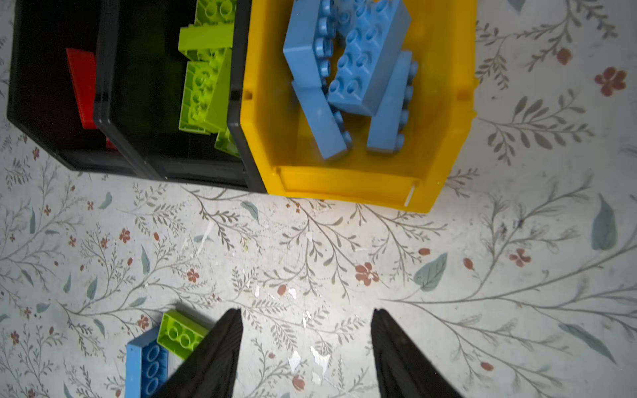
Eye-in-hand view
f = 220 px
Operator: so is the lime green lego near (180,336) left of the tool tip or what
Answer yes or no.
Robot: yes
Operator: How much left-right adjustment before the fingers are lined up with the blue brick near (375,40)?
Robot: 4.0 centimetres right
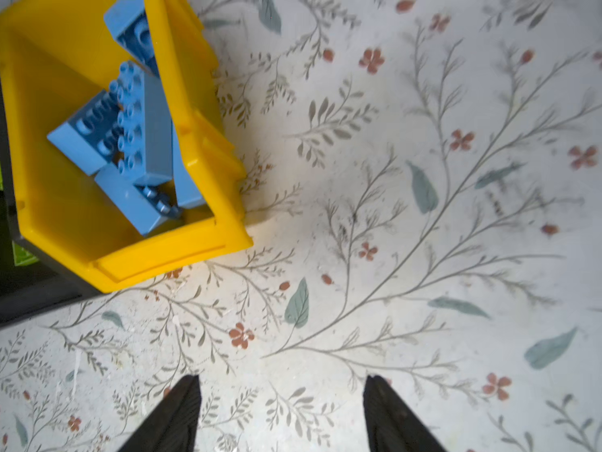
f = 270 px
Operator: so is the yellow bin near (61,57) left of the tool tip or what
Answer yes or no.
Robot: yes
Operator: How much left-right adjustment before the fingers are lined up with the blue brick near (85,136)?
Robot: 13.4 centimetres left
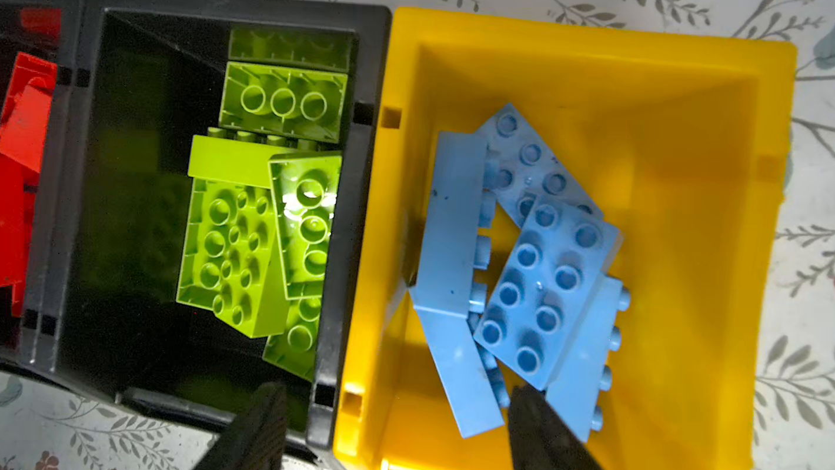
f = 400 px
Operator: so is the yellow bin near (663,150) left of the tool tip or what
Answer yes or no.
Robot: no
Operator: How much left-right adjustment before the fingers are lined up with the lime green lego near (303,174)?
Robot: 4.6 centimetres left
